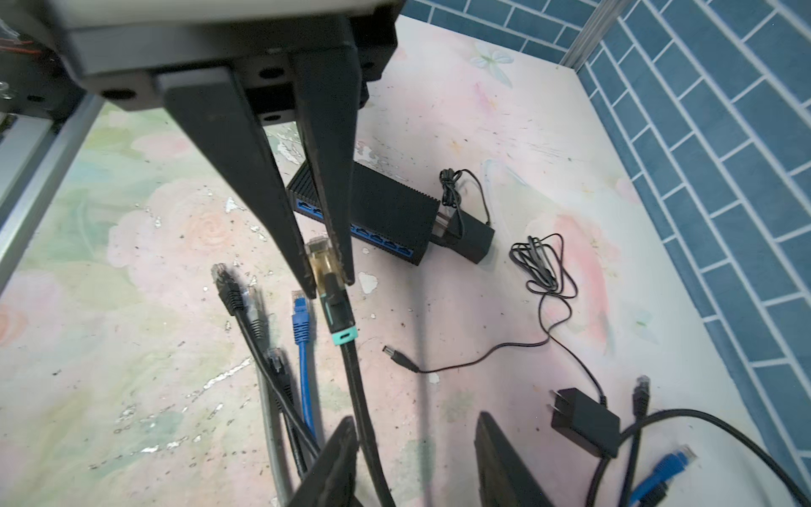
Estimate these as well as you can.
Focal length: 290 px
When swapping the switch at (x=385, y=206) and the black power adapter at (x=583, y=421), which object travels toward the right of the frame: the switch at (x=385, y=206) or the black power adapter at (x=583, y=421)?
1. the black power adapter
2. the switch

2

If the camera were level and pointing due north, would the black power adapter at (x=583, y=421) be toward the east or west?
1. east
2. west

1

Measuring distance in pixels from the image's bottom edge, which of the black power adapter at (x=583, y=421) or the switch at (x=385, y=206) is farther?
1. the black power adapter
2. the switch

2

